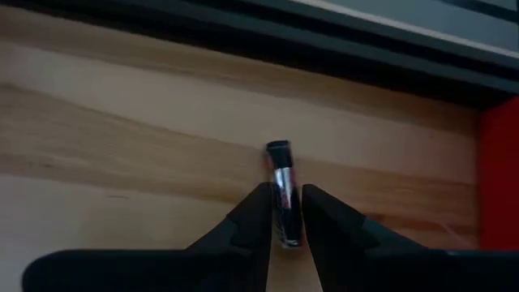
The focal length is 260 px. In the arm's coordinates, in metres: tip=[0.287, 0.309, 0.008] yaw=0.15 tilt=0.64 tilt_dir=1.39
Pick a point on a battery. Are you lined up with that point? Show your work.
Battery: at (282, 182)
Spot straight below the gripper: (285, 194)
Error right in the image: about -0.002 m
Error up in the image: about 0.004 m
Image right, in the arm's axes = (cos(yaw), sin(yaw)) = (cos(0.15), sin(0.15)) = (0.989, 0.149)
Image up, in the arm's axes = (-sin(yaw), cos(yaw)) = (-0.149, 0.989)
Move = error right * image right + error up * image up = -0.002 * (0.989, 0.149) + 0.004 * (-0.149, 0.989) = (-0.003, 0.004) m
Goal = tip + move = (0.287, 0.309) + (-0.003, 0.004) = (0.284, 0.313) m
Distance to move = sqrt((-0.003)^2 + 0.004^2) = 0.005 m
Lined up (within 0.02 m)? 0.005 < 0.02, so yes
